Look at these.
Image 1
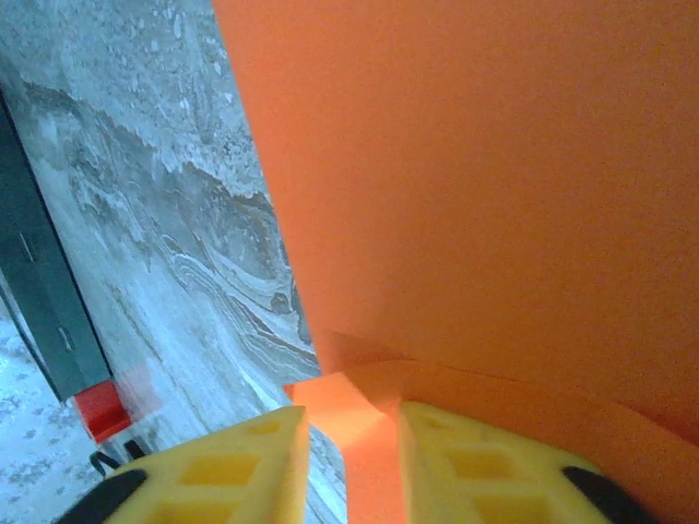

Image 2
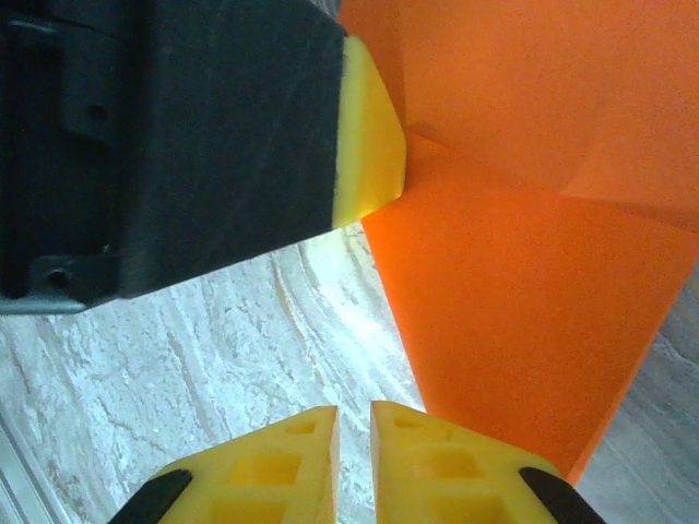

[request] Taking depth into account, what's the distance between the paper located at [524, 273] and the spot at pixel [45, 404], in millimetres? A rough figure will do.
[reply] Looks like 239 millimetres.
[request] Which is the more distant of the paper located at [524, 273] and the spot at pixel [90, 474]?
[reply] The spot at pixel [90, 474] is the more distant one.
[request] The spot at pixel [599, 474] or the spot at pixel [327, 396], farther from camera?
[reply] The more distant is the spot at pixel [327, 396].
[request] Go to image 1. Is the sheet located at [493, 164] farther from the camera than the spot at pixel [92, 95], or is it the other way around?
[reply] The spot at pixel [92, 95] is further away.
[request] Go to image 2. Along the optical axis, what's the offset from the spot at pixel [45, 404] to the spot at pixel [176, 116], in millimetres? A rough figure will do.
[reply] Close to -154 millimetres.
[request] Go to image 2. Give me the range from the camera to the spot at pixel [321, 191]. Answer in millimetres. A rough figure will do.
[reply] Roughly 75 millimetres.
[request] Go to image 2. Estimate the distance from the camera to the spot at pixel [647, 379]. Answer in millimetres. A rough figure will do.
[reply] It's 88 millimetres away.
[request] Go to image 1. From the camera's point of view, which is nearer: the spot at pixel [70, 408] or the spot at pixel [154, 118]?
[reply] The spot at pixel [154, 118], by the look of it.
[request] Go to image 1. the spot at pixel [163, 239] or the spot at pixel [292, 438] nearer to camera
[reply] The spot at pixel [292, 438] is nearer the lens.
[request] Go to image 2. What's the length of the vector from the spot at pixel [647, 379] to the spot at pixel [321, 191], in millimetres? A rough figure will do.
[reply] The distance is about 77 millimetres.
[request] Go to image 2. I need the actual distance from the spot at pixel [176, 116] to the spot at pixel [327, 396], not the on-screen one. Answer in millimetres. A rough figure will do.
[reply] Around 93 millimetres.
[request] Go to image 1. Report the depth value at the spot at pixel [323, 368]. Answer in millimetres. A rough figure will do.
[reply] Its depth is about 112 millimetres.
